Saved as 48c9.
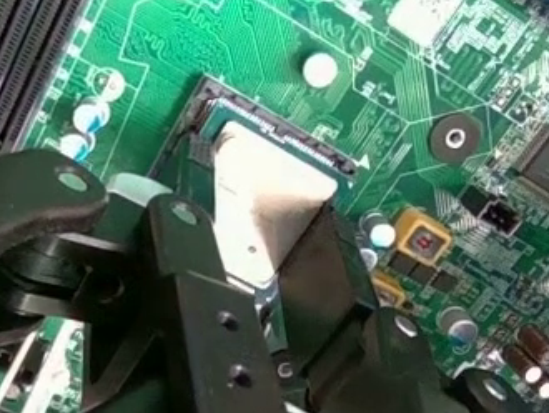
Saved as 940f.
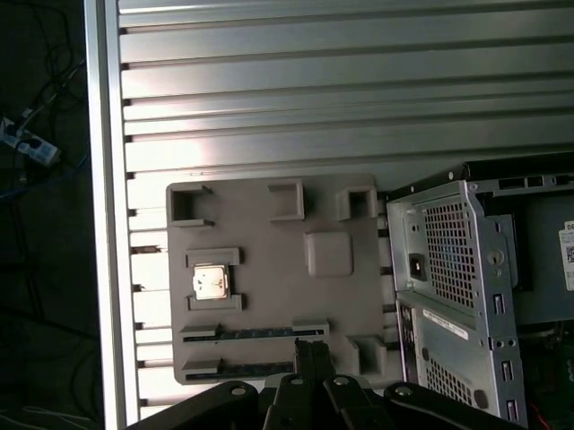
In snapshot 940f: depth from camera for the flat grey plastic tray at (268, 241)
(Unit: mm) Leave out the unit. 367
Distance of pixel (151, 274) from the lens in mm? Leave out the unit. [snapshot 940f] 372
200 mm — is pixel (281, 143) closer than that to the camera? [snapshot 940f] No.
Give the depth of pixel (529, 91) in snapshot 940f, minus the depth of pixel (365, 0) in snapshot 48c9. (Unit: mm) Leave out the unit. 236
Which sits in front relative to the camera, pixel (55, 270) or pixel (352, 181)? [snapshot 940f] pixel (352, 181)
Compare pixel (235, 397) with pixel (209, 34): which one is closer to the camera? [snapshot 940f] pixel (235, 397)
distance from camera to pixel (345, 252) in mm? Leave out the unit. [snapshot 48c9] 140
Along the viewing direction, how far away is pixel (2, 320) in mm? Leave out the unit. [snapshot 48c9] 103
